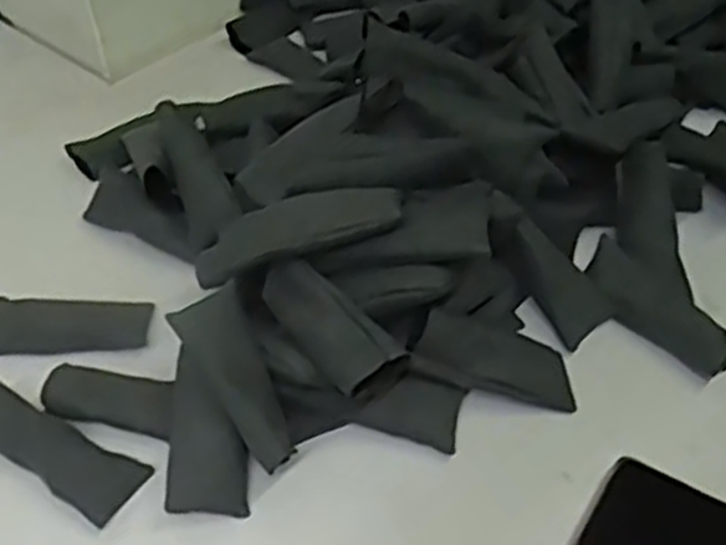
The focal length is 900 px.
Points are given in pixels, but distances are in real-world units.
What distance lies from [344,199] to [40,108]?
35.9 cm

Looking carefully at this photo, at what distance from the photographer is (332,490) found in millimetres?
482

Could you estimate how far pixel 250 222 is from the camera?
0.533 metres

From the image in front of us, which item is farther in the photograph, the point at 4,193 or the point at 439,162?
the point at 4,193

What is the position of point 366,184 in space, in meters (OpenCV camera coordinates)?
(0.002, -0.048, 0.495)

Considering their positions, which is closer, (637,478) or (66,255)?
(637,478)

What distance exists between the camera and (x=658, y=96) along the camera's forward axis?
65.3 cm

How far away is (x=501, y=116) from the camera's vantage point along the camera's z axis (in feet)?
1.838

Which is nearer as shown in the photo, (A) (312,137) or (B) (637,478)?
(B) (637,478)

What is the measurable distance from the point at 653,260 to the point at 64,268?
1.264 feet

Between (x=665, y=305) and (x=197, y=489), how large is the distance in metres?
0.296

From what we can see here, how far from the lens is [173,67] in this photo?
77.5cm

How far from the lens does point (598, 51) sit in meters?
0.669

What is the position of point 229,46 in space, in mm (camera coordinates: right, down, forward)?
(-117, -198, 792)

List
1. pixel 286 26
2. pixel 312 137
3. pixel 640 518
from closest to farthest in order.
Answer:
pixel 640 518
pixel 312 137
pixel 286 26

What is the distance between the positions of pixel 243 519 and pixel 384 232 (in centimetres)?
16.9

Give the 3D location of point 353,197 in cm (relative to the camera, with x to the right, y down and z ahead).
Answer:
(-0.5, -4.1, 49.5)

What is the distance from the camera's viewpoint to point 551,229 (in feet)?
1.875

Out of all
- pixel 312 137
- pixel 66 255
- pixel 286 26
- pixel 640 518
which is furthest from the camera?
pixel 286 26

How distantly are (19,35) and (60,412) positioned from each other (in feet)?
1.531

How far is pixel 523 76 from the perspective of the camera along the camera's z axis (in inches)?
25.41

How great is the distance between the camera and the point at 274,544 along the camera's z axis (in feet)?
1.514

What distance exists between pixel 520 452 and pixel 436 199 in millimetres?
149
